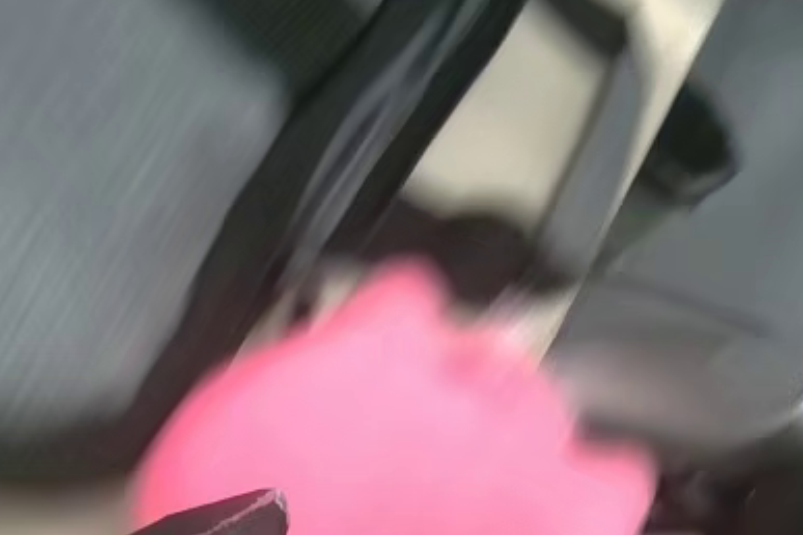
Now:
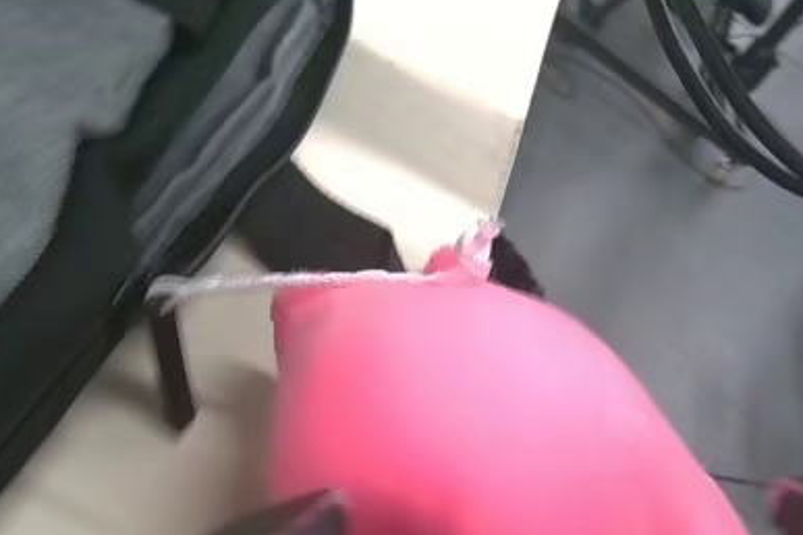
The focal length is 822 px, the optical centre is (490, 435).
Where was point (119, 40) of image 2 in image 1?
out of view
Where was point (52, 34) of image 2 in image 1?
out of view
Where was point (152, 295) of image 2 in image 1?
moved
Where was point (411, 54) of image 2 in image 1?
out of view
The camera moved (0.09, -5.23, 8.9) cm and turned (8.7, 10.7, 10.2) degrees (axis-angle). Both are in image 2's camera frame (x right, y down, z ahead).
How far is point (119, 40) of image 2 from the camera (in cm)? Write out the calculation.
Match in image 1: out of view, so can't triangulate
Depth ≈ 16.0 cm
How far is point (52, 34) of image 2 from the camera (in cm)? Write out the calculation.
Match in image 1: out of view, so can't triangulate
Depth ≈ 15.1 cm
